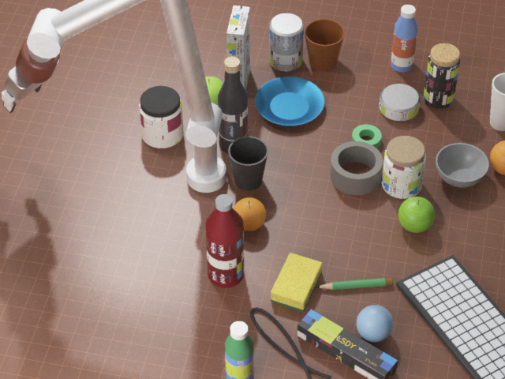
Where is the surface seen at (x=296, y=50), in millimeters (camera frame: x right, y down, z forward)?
(94, -298, 2797)

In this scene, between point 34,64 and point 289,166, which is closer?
point 34,64

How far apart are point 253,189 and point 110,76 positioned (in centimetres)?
45.2

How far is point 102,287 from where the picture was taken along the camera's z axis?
2451 millimetres

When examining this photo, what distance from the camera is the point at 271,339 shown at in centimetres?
236.5

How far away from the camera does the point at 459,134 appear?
271.2 cm

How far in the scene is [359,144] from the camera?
262.7 centimetres

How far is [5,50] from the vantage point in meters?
2.887

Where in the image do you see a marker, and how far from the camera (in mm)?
(357,283), 2437 mm

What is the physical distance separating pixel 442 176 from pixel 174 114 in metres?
0.551

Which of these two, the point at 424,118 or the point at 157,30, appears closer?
the point at 424,118

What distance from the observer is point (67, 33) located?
228.1cm

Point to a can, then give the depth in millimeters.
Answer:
(399, 102), 2726 millimeters

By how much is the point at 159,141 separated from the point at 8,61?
0.438 metres

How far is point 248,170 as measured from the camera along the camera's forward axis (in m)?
2.550

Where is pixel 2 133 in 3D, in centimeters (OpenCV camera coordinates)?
(-52.1, -11.6, 271.7)

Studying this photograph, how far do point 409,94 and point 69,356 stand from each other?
3.015ft

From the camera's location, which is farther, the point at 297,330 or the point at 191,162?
the point at 191,162

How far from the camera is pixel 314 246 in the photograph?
8.250ft
